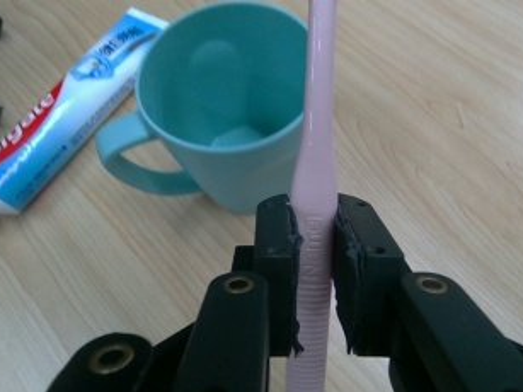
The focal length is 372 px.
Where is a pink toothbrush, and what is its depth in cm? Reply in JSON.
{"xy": [314, 171], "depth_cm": 8.8}
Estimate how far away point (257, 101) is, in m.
0.241
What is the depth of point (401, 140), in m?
0.264
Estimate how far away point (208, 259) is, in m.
0.240
